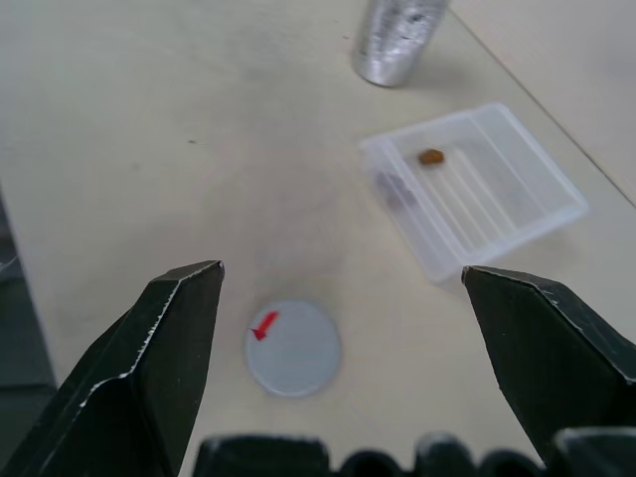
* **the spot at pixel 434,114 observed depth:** 12.6 inches
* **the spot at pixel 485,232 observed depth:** 10.5 inches
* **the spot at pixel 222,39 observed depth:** 12.4 inches
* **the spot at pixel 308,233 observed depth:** 9.8 inches
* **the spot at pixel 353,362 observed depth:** 8.4 inches
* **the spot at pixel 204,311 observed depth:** 3.5 inches
